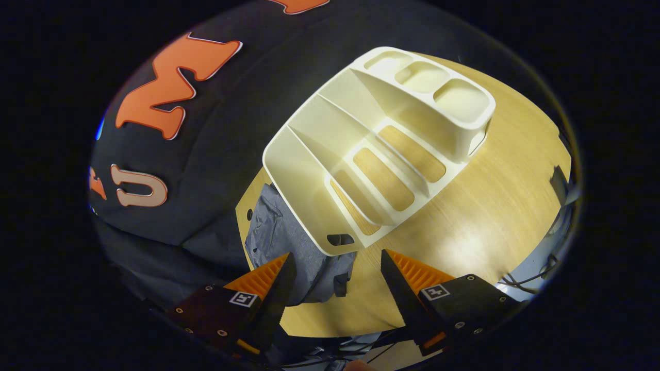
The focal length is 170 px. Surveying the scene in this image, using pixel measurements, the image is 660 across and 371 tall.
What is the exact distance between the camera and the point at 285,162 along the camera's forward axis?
32.4 cm

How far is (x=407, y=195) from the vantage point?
0.949ft

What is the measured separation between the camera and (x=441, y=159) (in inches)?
10.27

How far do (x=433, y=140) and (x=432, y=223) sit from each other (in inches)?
6.70

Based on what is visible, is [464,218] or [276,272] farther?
[464,218]

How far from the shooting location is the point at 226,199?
0.660 m

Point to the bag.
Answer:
[278, 232]

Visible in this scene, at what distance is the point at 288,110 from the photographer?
499 mm

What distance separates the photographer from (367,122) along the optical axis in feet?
1.033

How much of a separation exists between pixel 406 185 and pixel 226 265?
1.313 m

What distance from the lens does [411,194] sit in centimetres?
28.5

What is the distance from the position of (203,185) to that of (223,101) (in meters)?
0.373

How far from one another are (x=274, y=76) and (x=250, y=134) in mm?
237

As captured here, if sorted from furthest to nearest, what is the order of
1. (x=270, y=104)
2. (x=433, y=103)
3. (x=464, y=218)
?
(x=270, y=104), (x=464, y=218), (x=433, y=103)

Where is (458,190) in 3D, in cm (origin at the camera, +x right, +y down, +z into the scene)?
(23.3, 0.2, 23.6)

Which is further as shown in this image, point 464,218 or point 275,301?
point 464,218

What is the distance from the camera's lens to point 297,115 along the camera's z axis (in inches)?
10.11

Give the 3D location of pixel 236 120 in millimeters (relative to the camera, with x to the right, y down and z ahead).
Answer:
(-294, -246, 410)
